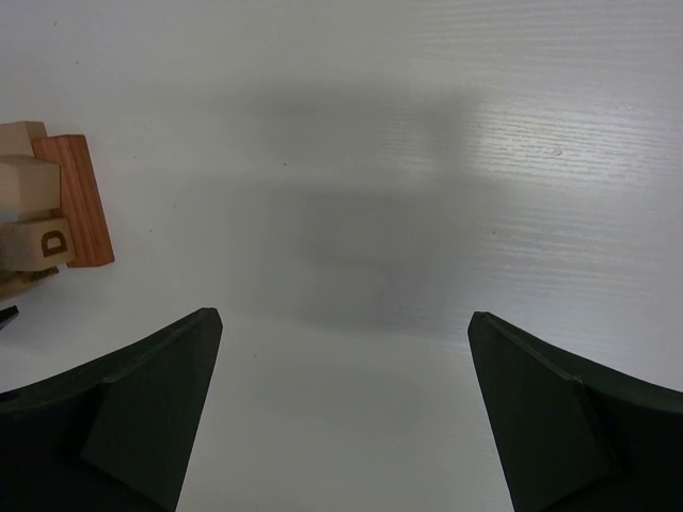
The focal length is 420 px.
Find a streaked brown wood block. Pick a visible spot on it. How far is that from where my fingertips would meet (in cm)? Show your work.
Where the fingertips would meet: pixel (341, 322), depth ≈ 14.9 cm
Streaked brown wood block: pixel (65, 149), depth ≈ 27.0 cm
Ahead = object depth - fingertip depth = 27.0 - 14.9 = 12.1 cm
Right of the fingertips ≈ -18.2 cm
Down from the fingertips ≈ -9.4 cm
Distance = √(ahead² + right² + down²) = √(12.1² + (-18.2)² + (-9.4)²) = 23.8 cm
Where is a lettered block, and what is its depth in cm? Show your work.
Position in the image: (34, 245)
Edges: (33, 221), (38, 270)
Span in the image = √((38 - 33)² + (270 - 221)²) = 49 px
True span ≈ 3.1 cm
Depth = focal length · true span / span in the image = 420 · 3.1 / 49 = 26.6 cm
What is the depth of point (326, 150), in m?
0.25
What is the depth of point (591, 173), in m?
0.22
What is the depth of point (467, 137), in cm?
22.7
